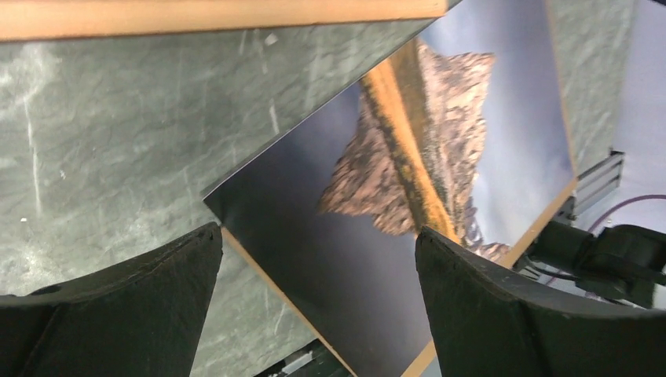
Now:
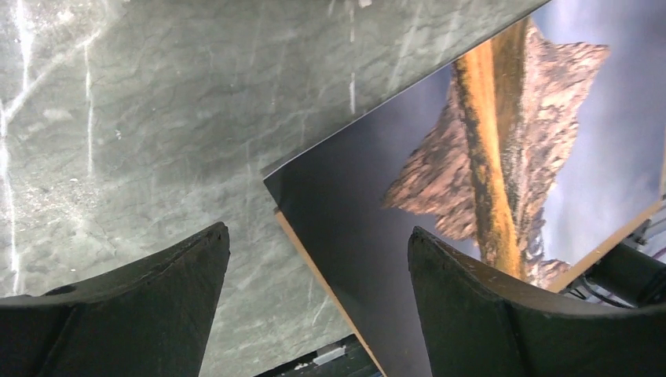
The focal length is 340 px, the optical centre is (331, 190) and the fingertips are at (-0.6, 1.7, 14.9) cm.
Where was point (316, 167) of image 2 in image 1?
[250, 183]
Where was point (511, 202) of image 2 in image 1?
[440, 195]
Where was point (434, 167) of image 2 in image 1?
[361, 171]
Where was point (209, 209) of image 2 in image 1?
[157, 232]
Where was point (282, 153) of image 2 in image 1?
[218, 175]
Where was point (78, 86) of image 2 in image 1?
[21, 136]
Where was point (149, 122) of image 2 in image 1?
[91, 161]
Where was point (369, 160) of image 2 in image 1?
[299, 172]
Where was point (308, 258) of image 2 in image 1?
[259, 269]
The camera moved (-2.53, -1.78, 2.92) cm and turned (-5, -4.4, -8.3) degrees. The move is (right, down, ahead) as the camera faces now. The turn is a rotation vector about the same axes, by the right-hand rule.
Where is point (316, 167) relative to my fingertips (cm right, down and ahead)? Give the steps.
Same point in image 1: (250, 183)
Lens distortion: small
With the camera's turn undone = (250, 183) rotated by (5, 4.4, 8.3) degrees = (281, 144)
Parallax in x = 281 - 316 = -35 px
Pixels from centre = 281 - 331 = -50 px
Depth = (focal length * move right - pixels from centre * move ahead) / parallax = (340 * (-2.53) - (-50) * 2.92) / (-35) = (-860.2 - (-146)) / (-35) = -714.2 / (-35) = 20.4 cm
Right of the camera = (x - centre x) * depth / focal length = (316 - 331) * 20.4 / 340 = -0.9 cm
Down from the camera = (y - centre y) * depth / focal length = (167 - 190) * 20.4 / 340 = -1.4 cm
Offset = (right, down, depth) - fingertips = (-0.9, -1.4, 20.4) - (-0.6, 1.7, 14.9) = (-0.3, -3.1, 5.5) cm
Between the fingers? no
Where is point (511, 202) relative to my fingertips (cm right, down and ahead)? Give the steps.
Same point in image 1: (440, 195)
Lens distortion: small
With the camera's turn undone = (440, 195) rotated by (5, 4.4, 8.3) degrees = (470, 183)
Parallax in x = 470 - 511 = -41 px
Pixels from centre = 470 - 331 = 139 px
Depth = (focal length * move right - pixels from centre * move ahead) / parallax = (340 * (-2.53) - 139 * 2.92) / (-41) = (-860.2 - 405.88) / (-41) = -1266.08 / (-41) = 30.9 cm
Right of the camera = (x - centre x) * depth / focal length = (511 - 331) * 30.9 / 340 = 16.4 cm
Down from the camera = (y - centre y) * depth / focal length = (202 - 190) * 30.9 / 340 = 1.1 cm
Offset = (right, down, depth) - fingertips = (16.4, 1.1, 30.9) - (-0.6, 1.7, 14.9) = (17.0, -0.6, 16.0) cm
Between the fingers? no
